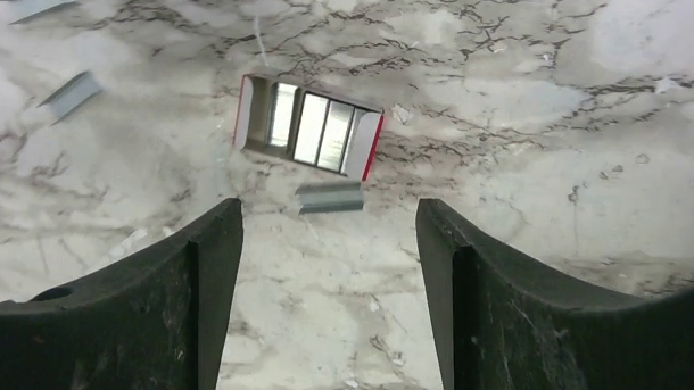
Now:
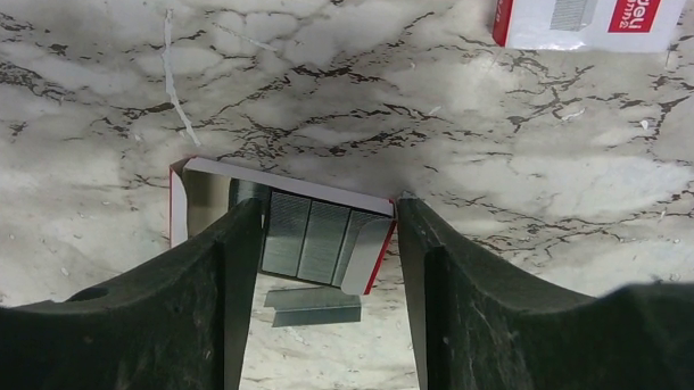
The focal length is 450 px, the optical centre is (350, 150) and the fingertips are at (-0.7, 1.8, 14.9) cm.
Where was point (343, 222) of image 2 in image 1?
[349, 116]
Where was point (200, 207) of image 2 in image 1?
[258, 107]
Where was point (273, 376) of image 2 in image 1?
[292, 277]
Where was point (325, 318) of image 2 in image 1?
[336, 213]
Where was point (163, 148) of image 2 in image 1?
[244, 67]
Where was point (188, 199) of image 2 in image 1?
[256, 98]
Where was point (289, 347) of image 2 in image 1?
[308, 245]
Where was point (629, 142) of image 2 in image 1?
[538, 70]
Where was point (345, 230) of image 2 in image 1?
[350, 123]
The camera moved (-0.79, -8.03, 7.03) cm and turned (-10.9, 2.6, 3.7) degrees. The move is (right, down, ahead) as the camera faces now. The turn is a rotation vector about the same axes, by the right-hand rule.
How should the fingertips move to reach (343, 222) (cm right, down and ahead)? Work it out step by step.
Match in image 1: (349, 116)
Lens distortion: small
With the camera's turn undone = (349, 116) rotated by (10.9, -2.6, -3.7) degrees = (323, 28)
Shift in y = 28 - 222 = -194 px
Pixels from centre = 28 - 150 = -122 px
Depth = (focal length · move down - pixels from centre · move ahead) / shift = (450 · (-8.03) - (-122) · 7.03) / (-194) = (-3613.5 - (-857.66)) / (-194) = -2755.84 / (-194) = 14.2 cm
Right of the camera = (x - centre x) · depth / focal length = (343 - 350) · 14.2 / 450 = -0.2 cm
Down from the camera = (y - centre y) · depth / focal length = (222 - 150) · 14.2 / 450 = 2.3 cm
Offset = (right, down, depth) - fingertips = (-0.2, 2.3, 14.2) - (-0.7, 1.8, 14.9) = (0.5, 0.5, -0.7) cm
Would closing now pinch that exact spot? yes
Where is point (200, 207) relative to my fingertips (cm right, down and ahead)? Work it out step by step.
Match in image 1: (258, 107)
Lens distortion: small
With the camera's turn undone = (258, 107) rotated by (10.9, -2.6, -3.7) degrees = (227, 24)
Shift in y = 24 - 207 = -183 px
Pixels from centre = 24 - 150 = -126 px
Depth = (focal length · move down - pixels from centre · move ahead) / shift = (450 · (-8.03) - (-126) · 7.03) / (-183) = (-3613.5 - (-885.78)) / (-183) = -2727.72 / (-183) = 14.9 cm
Right of the camera = (x - centre x) · depth / focal length = (200 - 350) · 14.9 / 450 = -5.0 cm
Down from the camera = (y - centre y) · depth / focal length = (207 - 150) · 14.9 / 450 = 1.9 cm
Offset = (right, down, depth) - fingertips = (-5.0, 1.9, 14.9) - (-0.7, 1.8, 14.9) = (-4.3, 0.1, 0.0) cm
Would closing now pinch that exact spot? maybe
